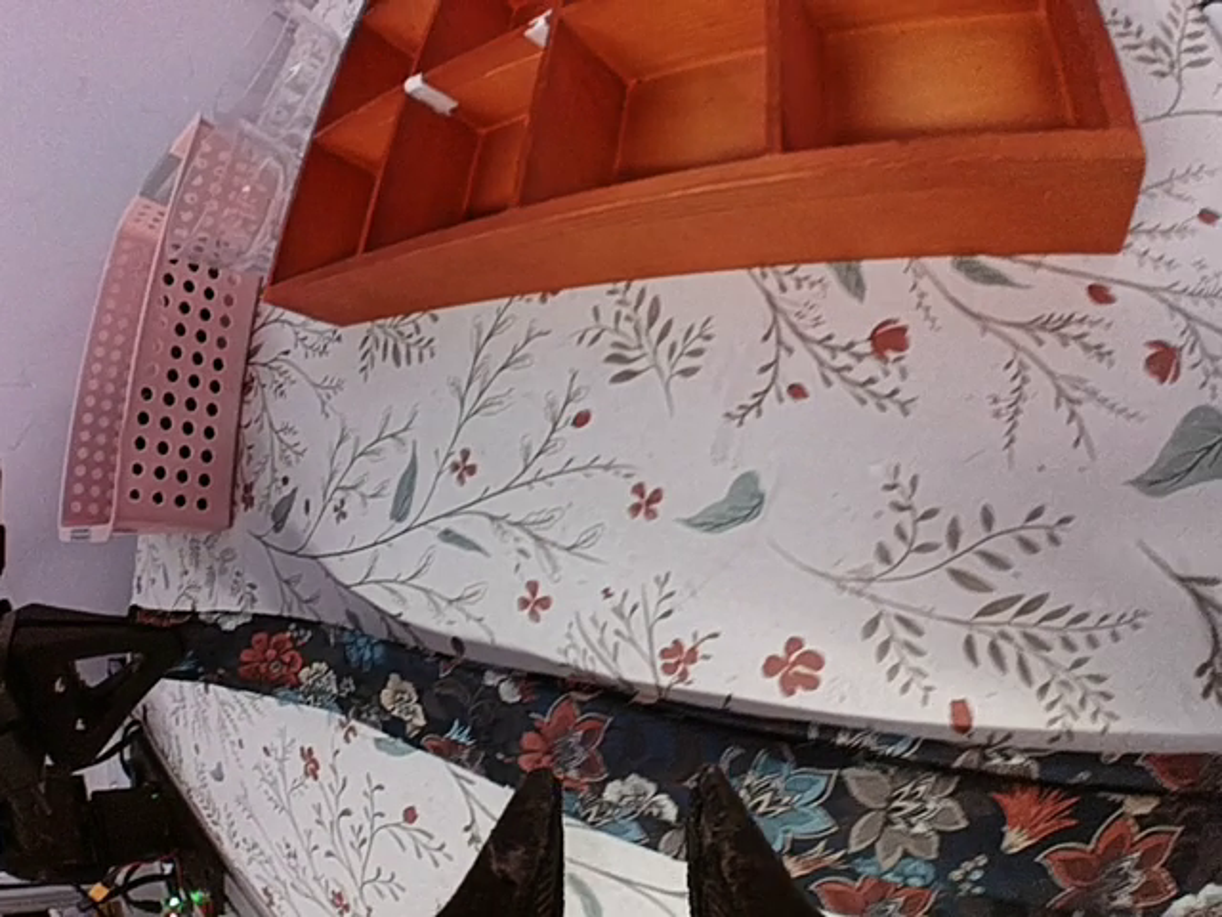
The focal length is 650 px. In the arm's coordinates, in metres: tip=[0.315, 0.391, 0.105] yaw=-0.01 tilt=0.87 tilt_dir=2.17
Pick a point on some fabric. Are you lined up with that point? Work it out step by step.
Fabric: at (1096, 835)
Going straight down, the gripper lands at: (804, 705)
Gap right in the image ≈ 0.079 m
Gap up in the image ≈ -0.035 m
Image right, in the arm's axes = (cos(yaw), sin(yaw)) = (cos(-0.01), sin(-0.01)) = (1.000, -0.010)
Image up, in the arm's axes = (-sin(yaw), cos(yaw)) = (0.010, 1.000)
Move = gap right × image right + gap up × image up = 0.079 × (1.000, -0.010) + (-0.035) × (0.010, 1.000) = (0.079, -0.036) m
New position = tip + move = (0.315, 0.391) + (0.079, -0.036) = (0.394, 0.355) m
Length of the move = √(0.079² + (-0.036)²) = 0.087 m
Lined up (within 0.02 m)? 0.087 ≥ 0.02, so no
